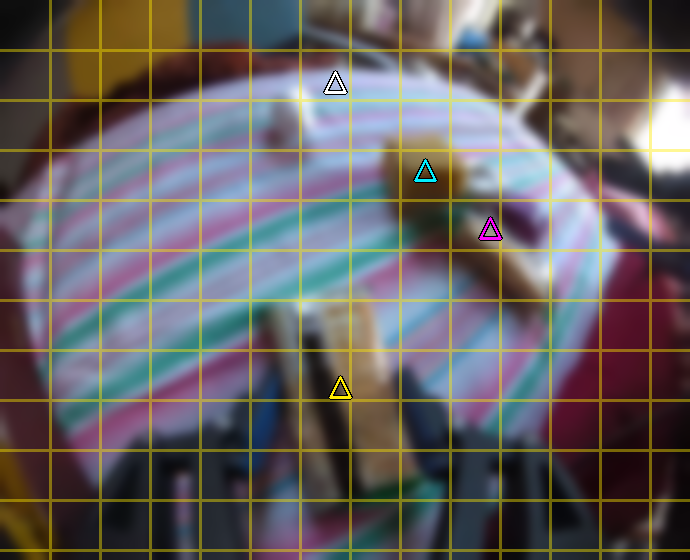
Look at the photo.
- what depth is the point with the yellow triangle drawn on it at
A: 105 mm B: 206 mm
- A
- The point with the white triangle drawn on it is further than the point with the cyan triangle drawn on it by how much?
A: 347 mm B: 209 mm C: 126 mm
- C
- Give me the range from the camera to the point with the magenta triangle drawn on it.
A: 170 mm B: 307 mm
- A
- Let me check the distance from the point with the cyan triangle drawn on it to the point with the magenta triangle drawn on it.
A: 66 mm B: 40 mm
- A
